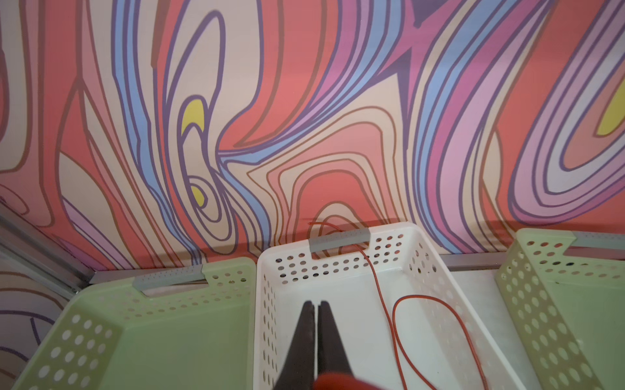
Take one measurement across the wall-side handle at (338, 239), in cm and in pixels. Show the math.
Actual size ≈ 8.0 cm
Opposite edges: (309, 245), (370, 233)
Apparent size = sqrt((370 - 309)^2 + (245 - 233)^2) = 62 px
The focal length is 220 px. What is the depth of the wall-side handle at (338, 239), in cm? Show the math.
Depth = focal length * actual size / apparent size = 220 * 8.0 / 62 = 28.4 cm
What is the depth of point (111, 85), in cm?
21.1
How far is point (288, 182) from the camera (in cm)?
28.2
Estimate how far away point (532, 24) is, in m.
0.187
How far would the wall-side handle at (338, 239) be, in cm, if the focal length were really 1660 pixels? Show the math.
Depth = focal length * actual size / apparent size = 1660 * 8.0 / 62 = 214.2 cm
